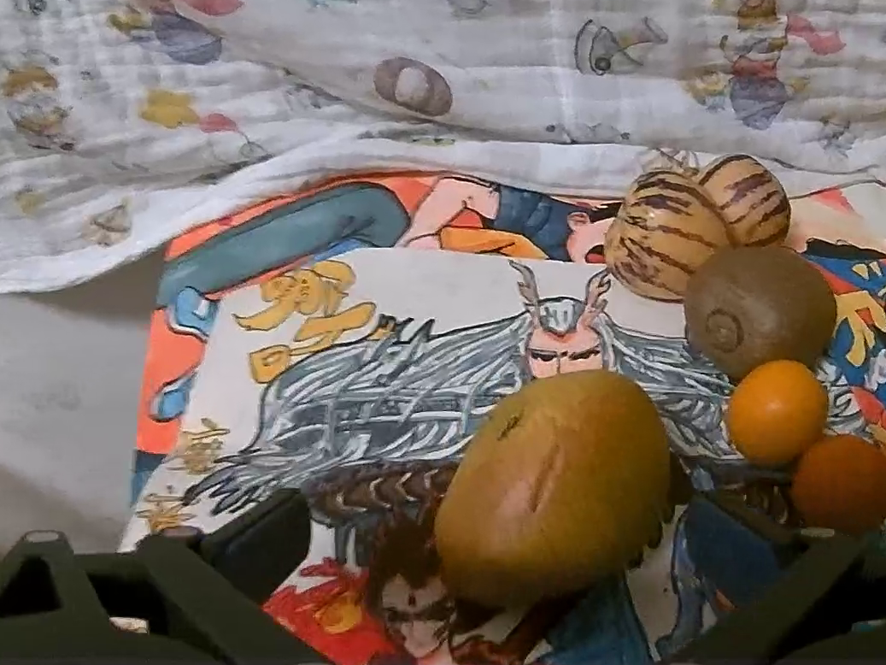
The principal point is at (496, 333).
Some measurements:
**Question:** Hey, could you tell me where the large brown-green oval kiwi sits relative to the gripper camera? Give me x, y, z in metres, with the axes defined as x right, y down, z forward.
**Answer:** (0.013, 0.033, 0.144)

